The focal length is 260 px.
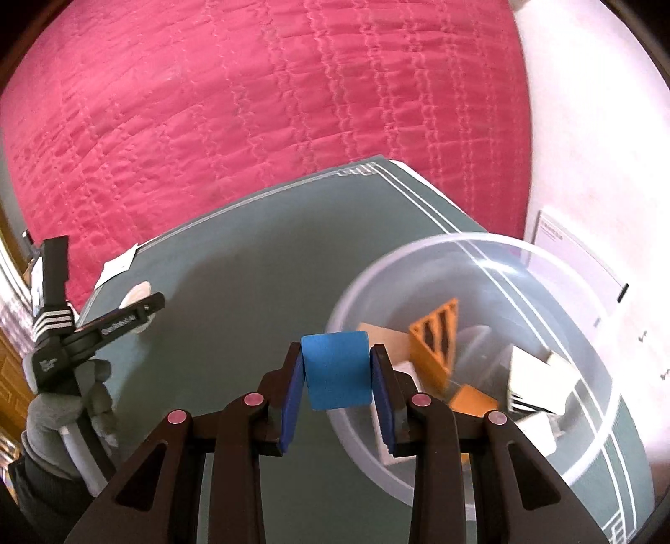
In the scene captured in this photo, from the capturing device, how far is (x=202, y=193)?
0.516 m

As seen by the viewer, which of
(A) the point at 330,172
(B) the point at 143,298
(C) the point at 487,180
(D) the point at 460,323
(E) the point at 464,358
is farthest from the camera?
(C) the point at 487,180

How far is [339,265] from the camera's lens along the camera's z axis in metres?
0.280

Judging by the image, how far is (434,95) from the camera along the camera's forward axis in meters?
0.446

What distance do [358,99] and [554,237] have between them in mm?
718

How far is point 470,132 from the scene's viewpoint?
504mm

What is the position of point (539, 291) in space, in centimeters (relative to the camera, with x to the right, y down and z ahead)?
(18.7, 0.8, 18.3)

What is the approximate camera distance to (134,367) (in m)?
0.229

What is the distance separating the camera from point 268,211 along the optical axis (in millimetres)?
436

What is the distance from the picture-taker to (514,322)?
174 mm

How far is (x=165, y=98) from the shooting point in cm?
35.6

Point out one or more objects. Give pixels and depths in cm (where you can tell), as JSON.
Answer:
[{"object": "clear plastic bowl", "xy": [444, 268]}, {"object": "white sheet", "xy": [578, 268]}, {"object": "blue block", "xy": [337, 370], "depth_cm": 11.2}]

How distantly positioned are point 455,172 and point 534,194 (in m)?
0.363

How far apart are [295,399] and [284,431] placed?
2.1 centimetres

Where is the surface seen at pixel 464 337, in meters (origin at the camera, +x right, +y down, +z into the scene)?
(0.097, 0.041, 0.176)

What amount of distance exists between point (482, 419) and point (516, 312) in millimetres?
154

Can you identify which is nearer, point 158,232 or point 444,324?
point 444,324

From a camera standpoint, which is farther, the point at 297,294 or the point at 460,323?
the point at 297,294
